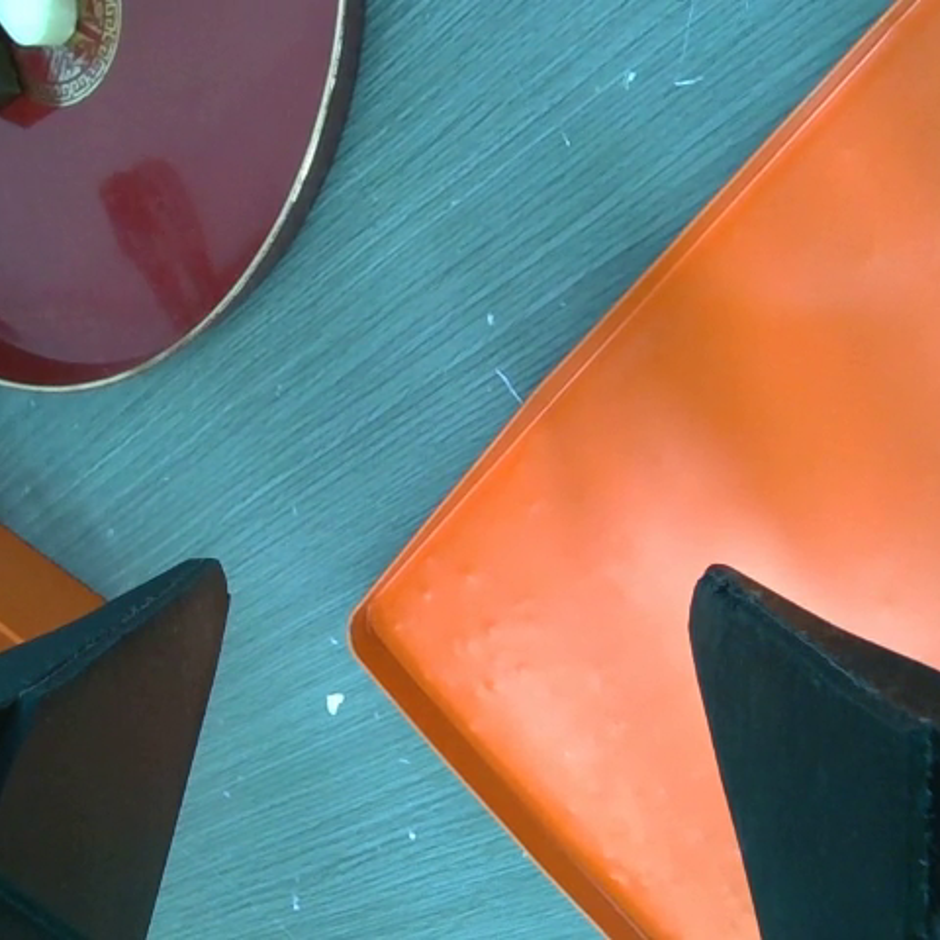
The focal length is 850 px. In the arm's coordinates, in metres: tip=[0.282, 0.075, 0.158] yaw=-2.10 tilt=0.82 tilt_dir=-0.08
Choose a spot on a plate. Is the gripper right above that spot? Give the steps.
Plate: pixel (94, 216)
Spot straight below the gripper: (644, 470)
Offset right in the picture ≈ -0.230 m
Offset up in the picture ≈ 0.095 m
Picture right, in the arm's axes = (cos(yaw), sin(yaw)) = (cos(-2.10), sin(-2.10)) = (-0.505, -0.863)
Picture up, in the arm's axes = (-sin(yaw), cos(yaw)) = (0.863, -0.505)
Move = offset right × picture right + offset up × picture up = -0.230 × (-0.505, -0.863) + 0.095 × (0.863, -0.505) = (0.198, 0.151) m
Goal = tip + move = (0.282, 0.075) + (0.198, 0.151) = (0.480, 0.226) m
Distance to move = √(0.198² + 0.151²) = 0.249 m
Lined up (within 0.02 m)? 0.249 ≥ 0.02, so no
